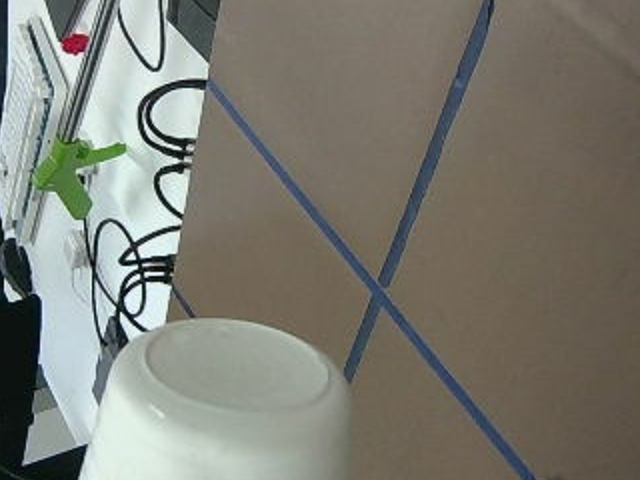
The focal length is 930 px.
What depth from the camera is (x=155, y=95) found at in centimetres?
80.4

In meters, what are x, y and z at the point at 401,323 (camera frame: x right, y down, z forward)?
(0.051, 0.052, 0.589)

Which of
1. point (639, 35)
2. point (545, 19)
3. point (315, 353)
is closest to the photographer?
point (315, 353)

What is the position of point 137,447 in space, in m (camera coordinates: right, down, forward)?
(-0.039, 0.044, 0.202)

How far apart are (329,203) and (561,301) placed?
0.656ft

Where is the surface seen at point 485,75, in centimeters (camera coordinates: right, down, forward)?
(8.4, -8.4, 47.0)

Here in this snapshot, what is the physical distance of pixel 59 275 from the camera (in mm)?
1446

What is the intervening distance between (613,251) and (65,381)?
4.175ft

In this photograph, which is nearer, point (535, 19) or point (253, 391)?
point (253, 391)

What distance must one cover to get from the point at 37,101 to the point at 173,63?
0.367 meters

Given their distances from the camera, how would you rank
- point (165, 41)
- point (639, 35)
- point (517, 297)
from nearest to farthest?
point (639, 35) < point (517, 297) < point (165, 41)

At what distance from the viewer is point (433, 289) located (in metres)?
0.553

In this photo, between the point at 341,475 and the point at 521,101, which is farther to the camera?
the point at 521,101

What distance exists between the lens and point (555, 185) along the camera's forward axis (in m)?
0.451

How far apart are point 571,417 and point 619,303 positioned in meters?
0.078

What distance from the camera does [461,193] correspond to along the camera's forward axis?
51.0 cm

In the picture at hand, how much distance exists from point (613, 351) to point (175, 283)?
20.09 inches

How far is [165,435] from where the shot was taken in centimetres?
19.9

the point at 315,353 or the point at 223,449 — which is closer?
the point at 223,449

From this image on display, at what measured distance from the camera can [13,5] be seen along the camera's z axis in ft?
4.342

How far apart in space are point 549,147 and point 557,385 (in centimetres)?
12.6

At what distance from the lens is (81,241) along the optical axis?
1294mm

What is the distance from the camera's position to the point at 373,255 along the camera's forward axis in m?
0.595
